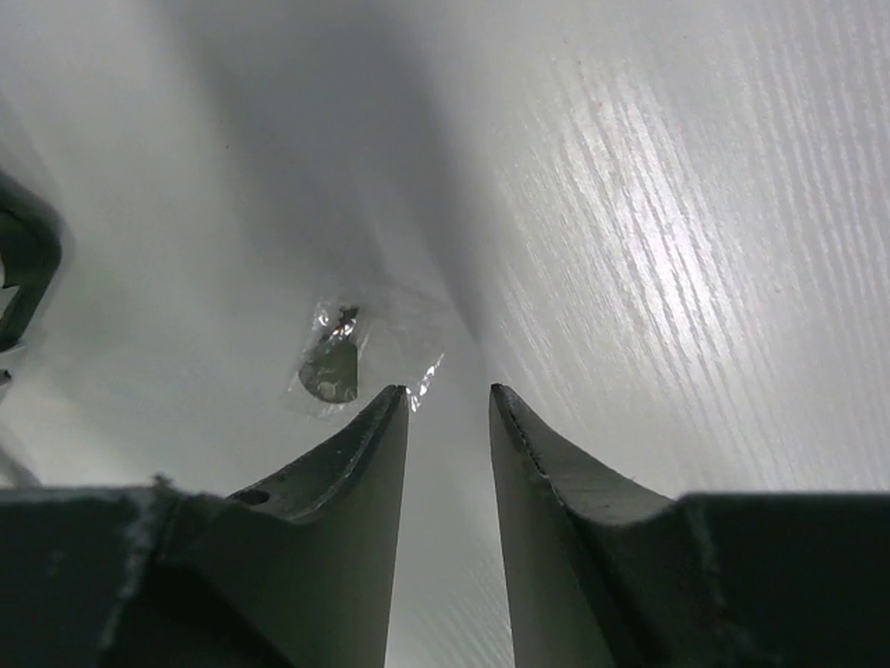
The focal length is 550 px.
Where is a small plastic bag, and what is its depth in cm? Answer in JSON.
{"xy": [376, 337], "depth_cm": 16.5}
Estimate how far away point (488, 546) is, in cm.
18.7
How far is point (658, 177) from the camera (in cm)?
14.3
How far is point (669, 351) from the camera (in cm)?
15.9
